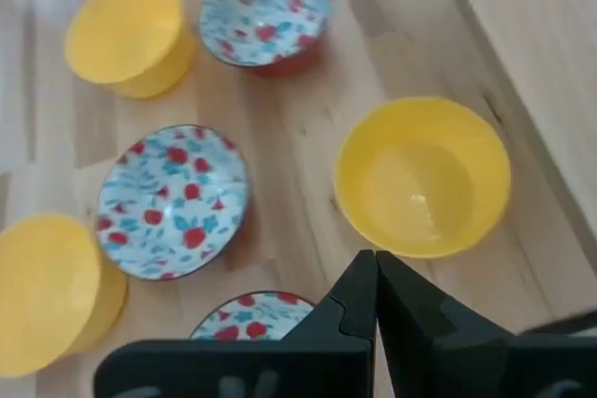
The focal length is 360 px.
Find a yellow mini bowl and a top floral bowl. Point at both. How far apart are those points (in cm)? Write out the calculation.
Yellow mini bowl: at (131, 45), depth: about 36.9 cm
Top floral bowl: at (255, 31), depth: about 34.9 cm
Gap in the image plane: about 13.5 cm
Depth gap = 36.9 - 34.9 = 2.0 cm
Total distance = sqrt(gap in the image plane^2 + depth gap^2) = sqrt(13.5^2 + 2.0^2) = 13.6 cm
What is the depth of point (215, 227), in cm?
29.8
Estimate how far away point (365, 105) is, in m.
0.322
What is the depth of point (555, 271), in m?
0.258
